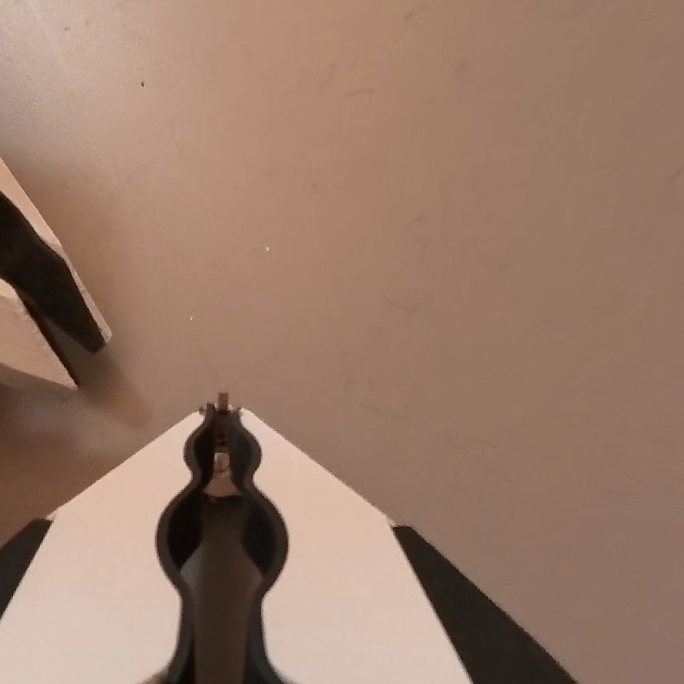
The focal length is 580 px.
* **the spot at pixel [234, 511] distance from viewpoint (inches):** 6.4
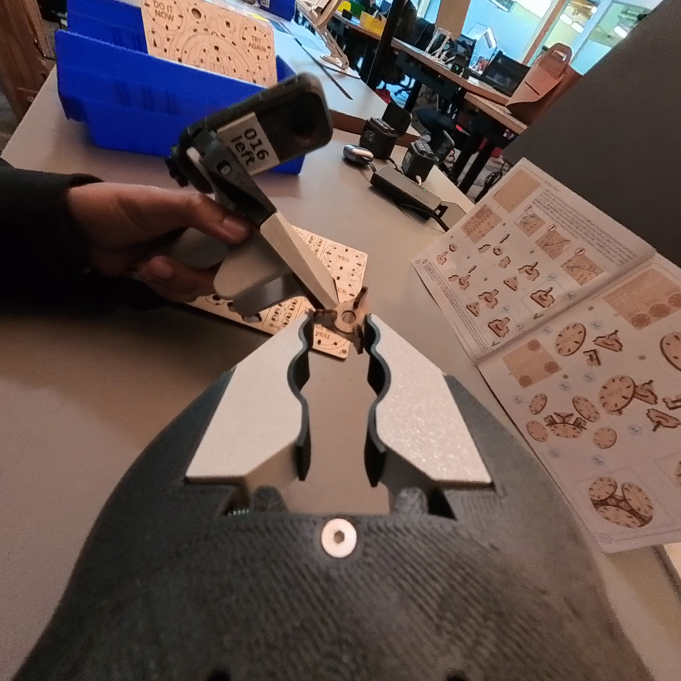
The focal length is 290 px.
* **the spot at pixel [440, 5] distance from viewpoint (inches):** 78.1
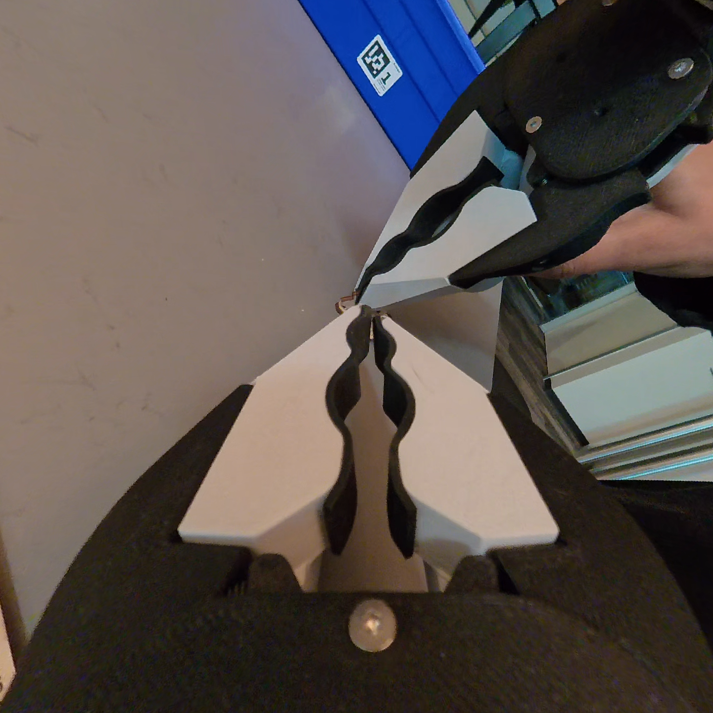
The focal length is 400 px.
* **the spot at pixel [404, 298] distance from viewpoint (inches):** 7.4
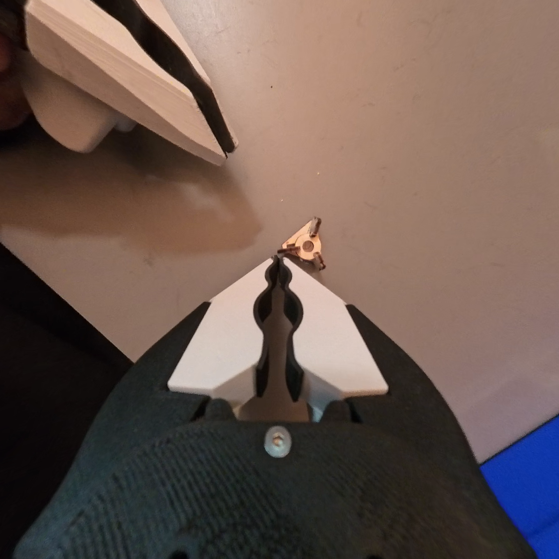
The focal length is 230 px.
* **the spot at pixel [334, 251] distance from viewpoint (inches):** 6.7
